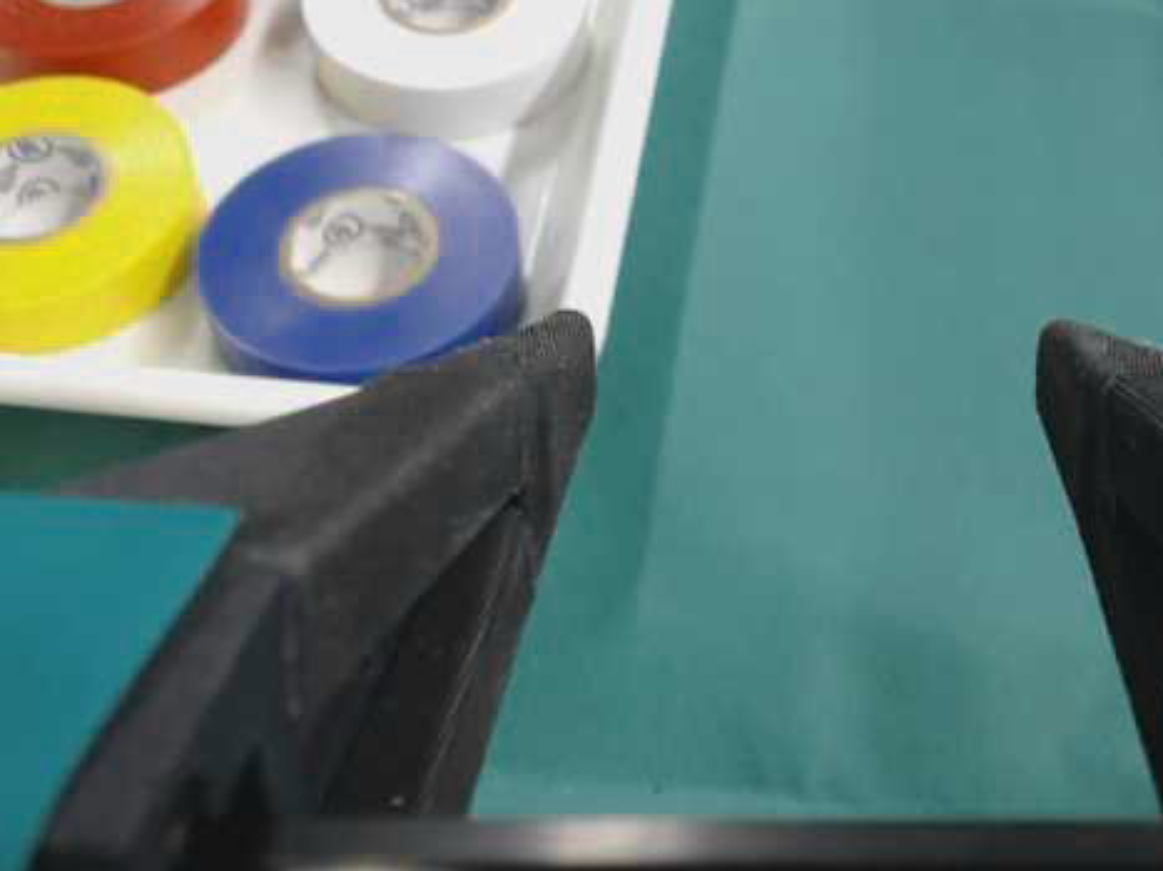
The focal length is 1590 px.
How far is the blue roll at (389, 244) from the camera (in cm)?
36.9
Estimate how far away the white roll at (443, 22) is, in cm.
42.1
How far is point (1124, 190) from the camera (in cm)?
43.2
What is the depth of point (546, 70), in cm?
42.5
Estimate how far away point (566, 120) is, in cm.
43.3
